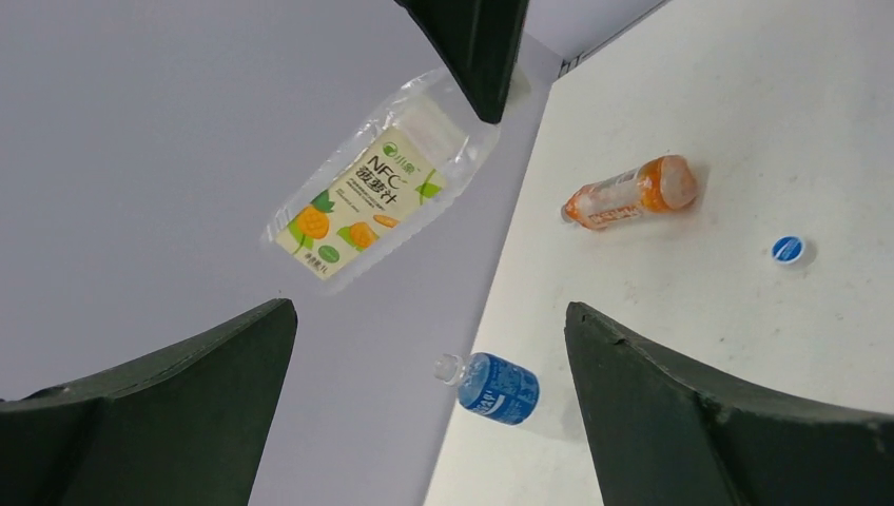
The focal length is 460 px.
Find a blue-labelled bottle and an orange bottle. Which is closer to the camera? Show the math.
Blue-labelled bottle: pixel (498, 387), depth ~ 47.5 cm
Orange bottle: pixel (656, 189), depth ~ 52.4 cm
Comparison: 47.5 < 52.4
Closer: blue-labelled bottle
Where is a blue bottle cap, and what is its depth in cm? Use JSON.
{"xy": [790, 245], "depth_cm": 40.5}
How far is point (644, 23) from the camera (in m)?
0.787
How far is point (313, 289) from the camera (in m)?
0.750
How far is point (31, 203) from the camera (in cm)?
59.0
